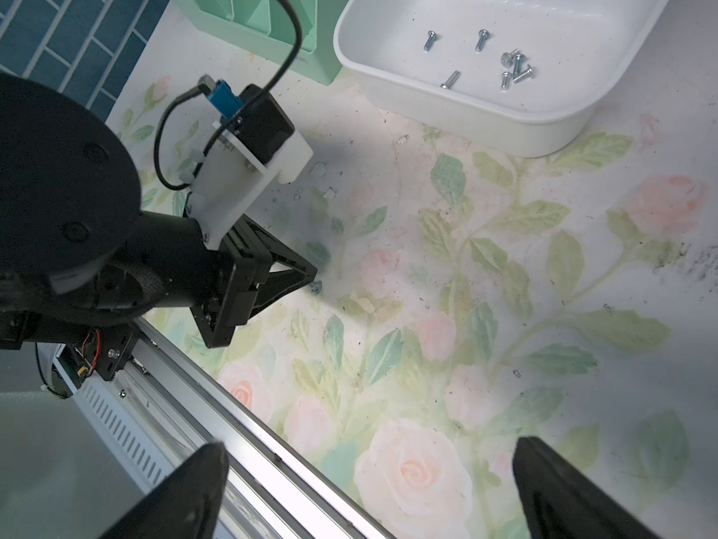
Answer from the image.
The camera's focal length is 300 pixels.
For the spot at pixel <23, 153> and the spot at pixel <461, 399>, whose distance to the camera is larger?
The spot at pixel <461, 399>
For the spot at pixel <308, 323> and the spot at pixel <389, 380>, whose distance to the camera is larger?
The spot at pixel <308, 323>
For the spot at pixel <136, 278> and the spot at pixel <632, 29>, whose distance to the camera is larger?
The spot at pixel <632, 29>
